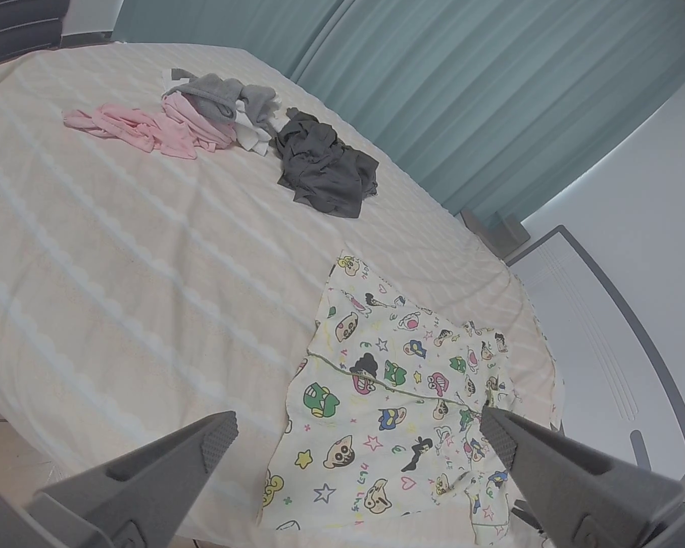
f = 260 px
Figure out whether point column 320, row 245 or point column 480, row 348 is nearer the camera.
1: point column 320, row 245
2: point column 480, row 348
1
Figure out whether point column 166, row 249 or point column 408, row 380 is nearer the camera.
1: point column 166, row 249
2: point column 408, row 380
1
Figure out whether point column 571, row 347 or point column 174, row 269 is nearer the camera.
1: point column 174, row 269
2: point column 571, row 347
1
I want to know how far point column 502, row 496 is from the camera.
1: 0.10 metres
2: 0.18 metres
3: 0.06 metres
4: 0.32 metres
4
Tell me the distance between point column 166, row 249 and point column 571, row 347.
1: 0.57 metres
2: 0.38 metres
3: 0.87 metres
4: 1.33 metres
4
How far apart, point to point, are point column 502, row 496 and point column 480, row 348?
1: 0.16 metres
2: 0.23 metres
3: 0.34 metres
3
